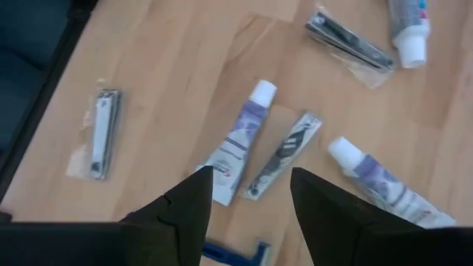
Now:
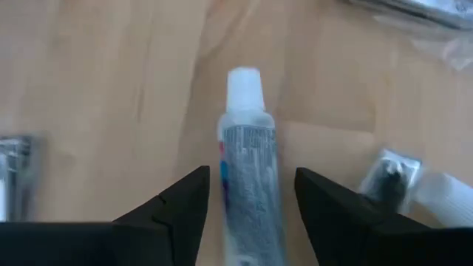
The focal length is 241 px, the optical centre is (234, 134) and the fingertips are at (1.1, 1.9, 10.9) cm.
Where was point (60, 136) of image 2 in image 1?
[137, 93]
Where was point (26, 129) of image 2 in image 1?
[119, 85]
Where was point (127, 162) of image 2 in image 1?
[176, 115]
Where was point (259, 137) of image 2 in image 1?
[261, 112]
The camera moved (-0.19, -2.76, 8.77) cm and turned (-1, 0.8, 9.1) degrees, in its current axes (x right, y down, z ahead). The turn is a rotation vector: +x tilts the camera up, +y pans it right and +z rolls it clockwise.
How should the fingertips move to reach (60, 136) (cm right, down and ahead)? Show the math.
Match in image 1: (137, 93)
Lens distortion: small
With the camera's turn undone = (137, 93) rotated by (1, -0.8, -9.1) degrees = (127, 105)
Shift in x = 127 − 60 = 67 px
Pixels from centre = 127 − 234 = -107 px
Depth = (focal length × move right − pixels from centre × move ahead) / shift = (241 × (-0.19) − (-107) × 8.77) / 67 = (-45.79 − (-938.39)) / 67 = 892.6 / 67 = 13.3 cm
Right of the camera ≈ -9.8 cm
Down from the camera ≈ 0.1 cm
Offset = (right, down, depth) − fingertips = (-9.8, 0.1, 13.3) − (1.1, 1.9, 10.9) = (-10.9, -1.8, 2.4) cm
Would closing now pinch that exact spot? no
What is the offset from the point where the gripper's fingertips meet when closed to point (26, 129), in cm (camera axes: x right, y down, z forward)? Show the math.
Match in image 1: (119, 85)
Lens distortion: small
With the camera's turn undone = (119, 85) rotated by (1, -0.8, -9.1) degrees = (108, 100)
Shift in x = 108 − 26 = 82 px
Pixels from centre = 108 − 234 = -126 px
Depth = (focal length × move right − pixels from centre × move ahead) / shift = (241 × (-0.19) − (-126) × 8.77) / 82 = (-45.79 − (-1105.02)) / 82 = 1059.23 / 82 = 12.9 cm
Right of the camera ≈ -11.3 cm
Down from the camera ≈ -0.3 cm
Offset = (right, down, depth) − fingertips = (-11.3, -0.3, 12.9) − (1.1, 1.9, 10.9) = (-12.4, -2.2, 2.0) cm
Would closing now pinch that exact spot? no
